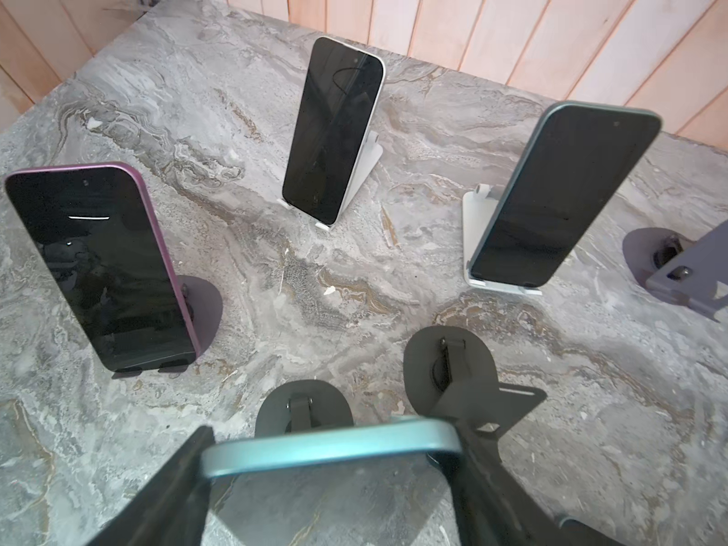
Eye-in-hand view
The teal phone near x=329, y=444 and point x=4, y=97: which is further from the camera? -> Point x=4, y=97.
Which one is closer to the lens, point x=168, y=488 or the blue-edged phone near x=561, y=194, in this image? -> Point x=168, y=488.
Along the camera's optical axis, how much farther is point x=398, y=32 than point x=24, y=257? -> Around 164 mm.
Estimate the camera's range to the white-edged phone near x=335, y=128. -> Around 277 mm.
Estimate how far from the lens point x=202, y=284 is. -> Around 293 mm.
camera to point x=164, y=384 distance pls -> Around 253 mm.
